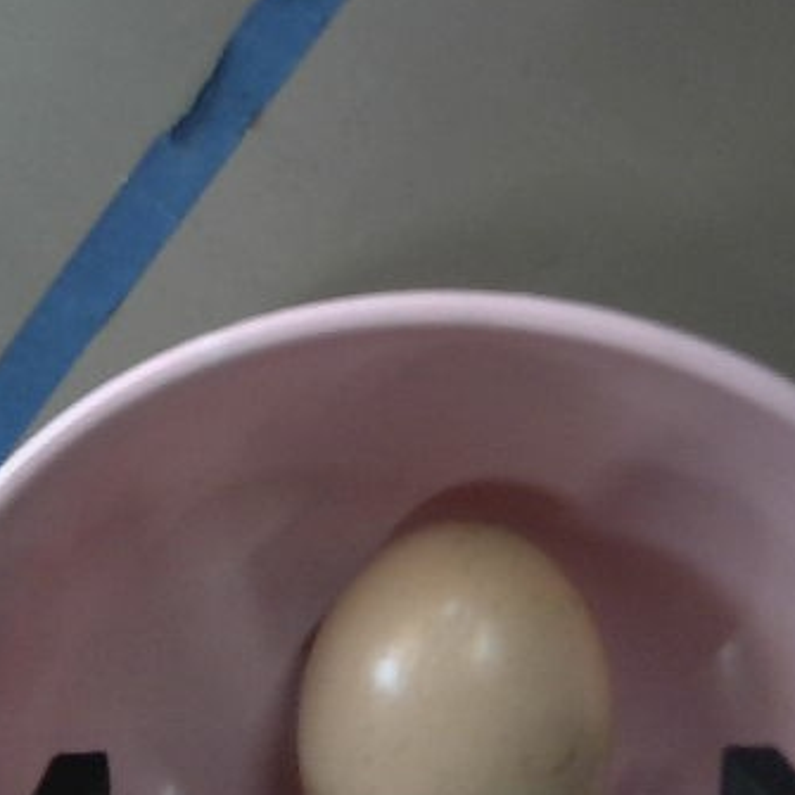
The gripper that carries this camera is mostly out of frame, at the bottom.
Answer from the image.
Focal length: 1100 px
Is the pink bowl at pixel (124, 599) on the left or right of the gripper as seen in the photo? left
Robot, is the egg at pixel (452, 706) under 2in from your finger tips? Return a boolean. True
